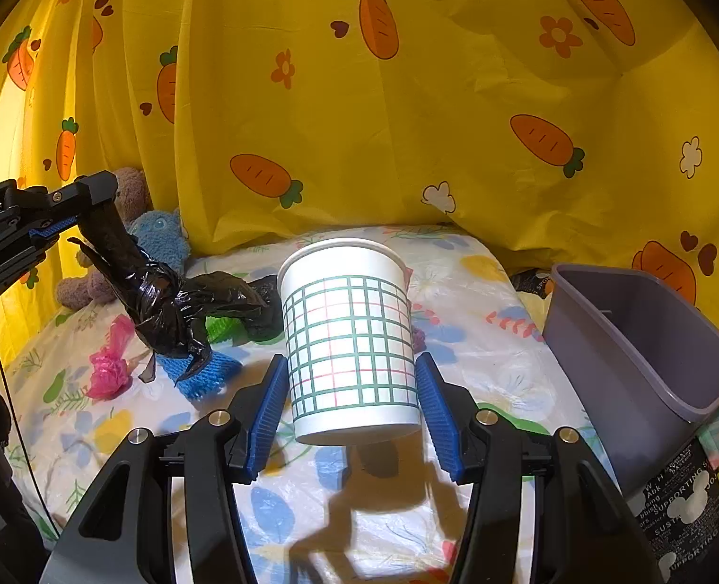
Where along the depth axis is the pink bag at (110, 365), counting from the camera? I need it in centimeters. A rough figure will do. 25
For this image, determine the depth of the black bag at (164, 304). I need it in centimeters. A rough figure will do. 13
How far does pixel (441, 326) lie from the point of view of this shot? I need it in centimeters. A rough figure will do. 31
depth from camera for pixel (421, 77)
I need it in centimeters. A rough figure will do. 36
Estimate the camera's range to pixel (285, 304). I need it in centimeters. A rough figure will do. 12
